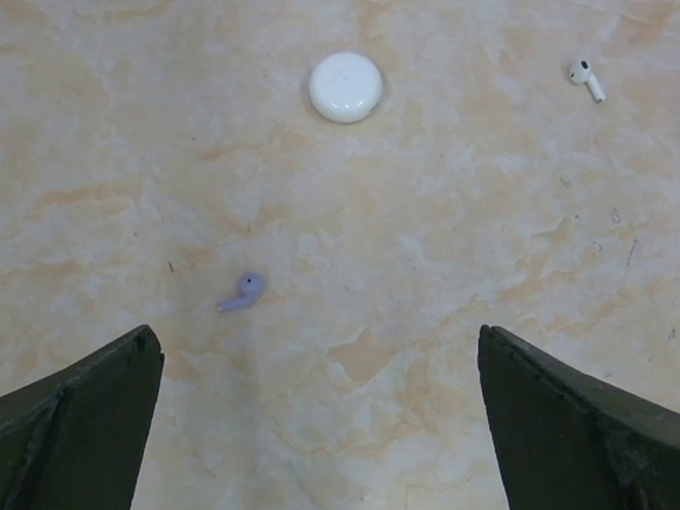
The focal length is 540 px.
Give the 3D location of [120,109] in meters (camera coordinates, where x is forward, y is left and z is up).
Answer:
(0.378, 0.155, 0.103)

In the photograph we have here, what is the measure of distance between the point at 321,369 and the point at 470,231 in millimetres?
131

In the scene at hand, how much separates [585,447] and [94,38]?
1.391 feet

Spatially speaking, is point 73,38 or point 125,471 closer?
point 125,471

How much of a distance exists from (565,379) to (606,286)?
0.883 ft

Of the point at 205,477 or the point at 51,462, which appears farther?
the point at 205,477

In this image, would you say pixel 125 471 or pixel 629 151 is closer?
pixel 125 471

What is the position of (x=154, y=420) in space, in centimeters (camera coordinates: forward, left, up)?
(32.0, 11.3, -10.1)

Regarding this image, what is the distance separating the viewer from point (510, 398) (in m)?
0.123

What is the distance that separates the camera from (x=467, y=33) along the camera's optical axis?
394 mm

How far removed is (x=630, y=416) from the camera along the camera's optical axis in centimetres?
8.6

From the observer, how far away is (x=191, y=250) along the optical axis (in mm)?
350

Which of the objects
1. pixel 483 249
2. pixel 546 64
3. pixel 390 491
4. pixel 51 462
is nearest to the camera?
pixel 51 462

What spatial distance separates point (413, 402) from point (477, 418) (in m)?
0.038

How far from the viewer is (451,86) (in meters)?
0.383

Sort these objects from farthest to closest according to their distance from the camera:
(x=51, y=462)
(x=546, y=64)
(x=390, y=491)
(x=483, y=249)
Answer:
(x=546, y=64), (x=483, y=249), (x=390, y=491), (x=51, y=462)

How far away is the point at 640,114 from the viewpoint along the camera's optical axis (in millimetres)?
377

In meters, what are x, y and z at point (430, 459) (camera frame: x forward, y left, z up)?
(0.315, -0.053, -0.120)

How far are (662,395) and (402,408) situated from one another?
156mm

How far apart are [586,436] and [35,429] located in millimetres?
89

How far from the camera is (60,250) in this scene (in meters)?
0.349

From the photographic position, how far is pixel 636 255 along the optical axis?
1.148 feet

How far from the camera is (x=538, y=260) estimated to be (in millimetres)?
349
